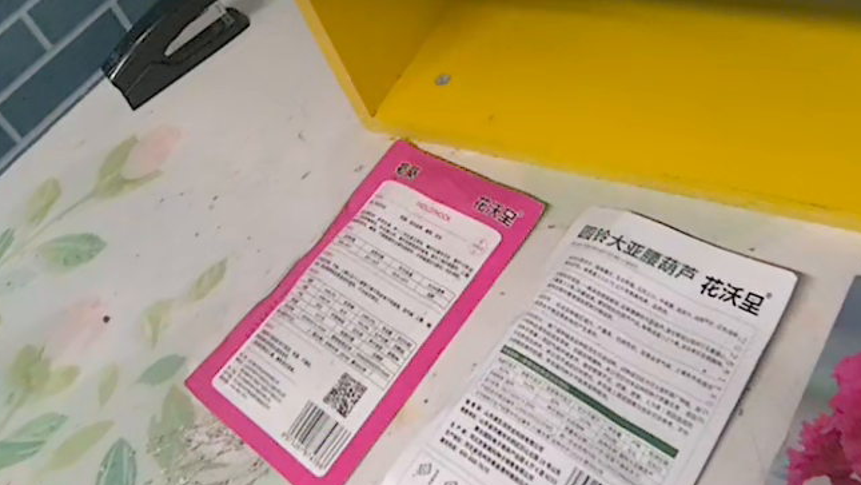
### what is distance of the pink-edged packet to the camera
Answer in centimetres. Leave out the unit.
45.2

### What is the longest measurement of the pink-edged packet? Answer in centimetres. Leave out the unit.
17.3

